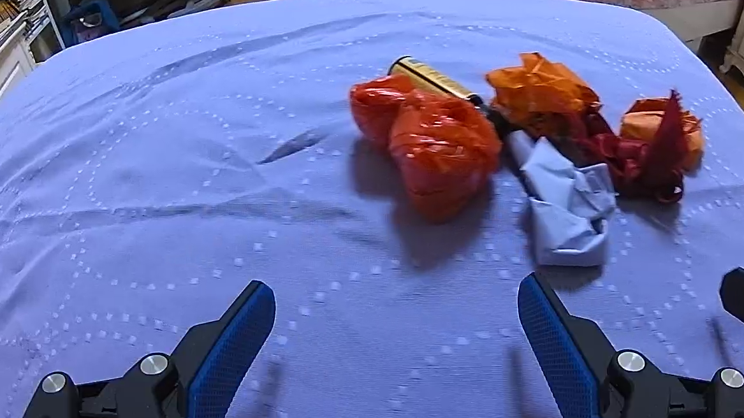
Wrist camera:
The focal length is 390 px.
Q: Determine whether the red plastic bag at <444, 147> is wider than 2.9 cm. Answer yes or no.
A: Yes.
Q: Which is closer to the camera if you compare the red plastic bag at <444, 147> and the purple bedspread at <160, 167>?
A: red plastic bag
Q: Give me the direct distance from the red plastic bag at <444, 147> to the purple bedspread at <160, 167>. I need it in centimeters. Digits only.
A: 15.7
